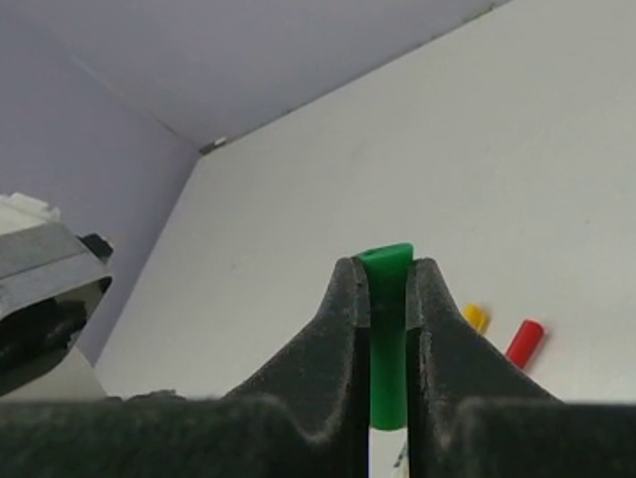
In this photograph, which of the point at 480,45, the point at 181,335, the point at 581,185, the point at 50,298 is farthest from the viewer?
the point at 181,335

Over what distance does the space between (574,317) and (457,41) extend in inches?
13.55

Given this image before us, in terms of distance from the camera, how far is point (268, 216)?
71.5 centimetres

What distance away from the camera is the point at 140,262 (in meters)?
0.933

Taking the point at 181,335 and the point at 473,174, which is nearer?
the point at 473,174

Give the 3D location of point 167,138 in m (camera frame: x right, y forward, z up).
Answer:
(-0.207, 0.989, 0.140)

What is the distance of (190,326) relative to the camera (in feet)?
2.329

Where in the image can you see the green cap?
(385, 360)

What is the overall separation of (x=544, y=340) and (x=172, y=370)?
1.373 ft

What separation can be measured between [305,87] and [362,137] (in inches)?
7.83

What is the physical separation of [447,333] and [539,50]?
471mm

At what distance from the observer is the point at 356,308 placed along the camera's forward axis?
0.369ft

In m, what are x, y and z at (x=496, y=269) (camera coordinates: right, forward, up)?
(0.111, 0.424, -0.019)

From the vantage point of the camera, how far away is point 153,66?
89.1 centimetres

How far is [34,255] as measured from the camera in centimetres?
18.0

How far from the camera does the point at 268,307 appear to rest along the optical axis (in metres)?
0.616

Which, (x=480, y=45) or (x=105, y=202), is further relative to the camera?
(x=105, y=202)

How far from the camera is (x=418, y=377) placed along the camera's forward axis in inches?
3.42
